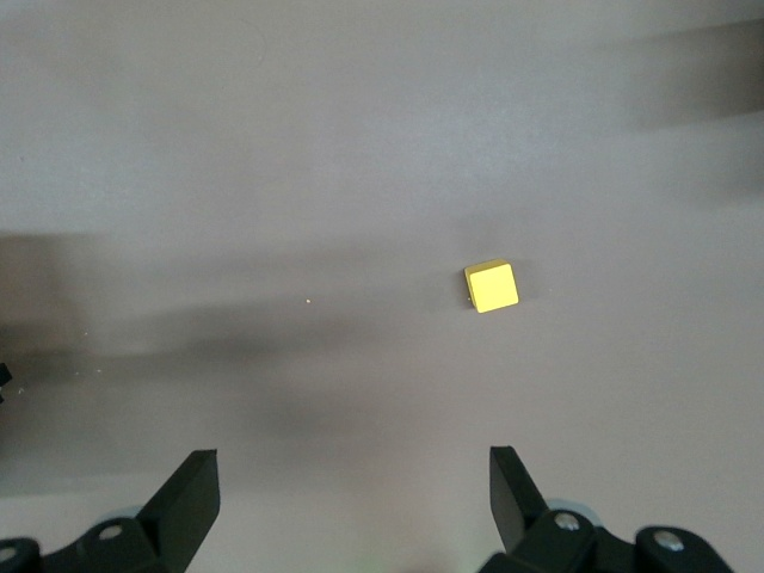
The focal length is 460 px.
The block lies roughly 0.409 metres from the fingertips.
